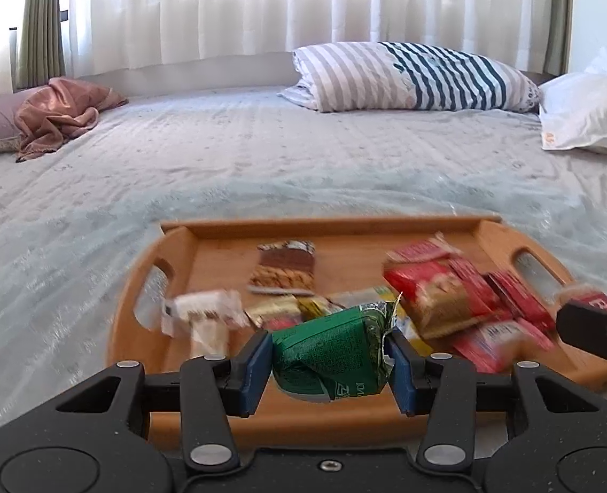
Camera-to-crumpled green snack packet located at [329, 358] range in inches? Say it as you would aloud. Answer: five inches
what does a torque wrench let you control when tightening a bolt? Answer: how much turning force is applied
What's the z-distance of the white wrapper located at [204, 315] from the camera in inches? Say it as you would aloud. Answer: eleven inches
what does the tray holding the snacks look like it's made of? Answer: it looks like it's made of wood.
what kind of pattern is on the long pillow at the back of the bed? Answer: it has stripes, some pale grey and some dark teal, on white.
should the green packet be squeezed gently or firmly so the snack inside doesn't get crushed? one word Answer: gently
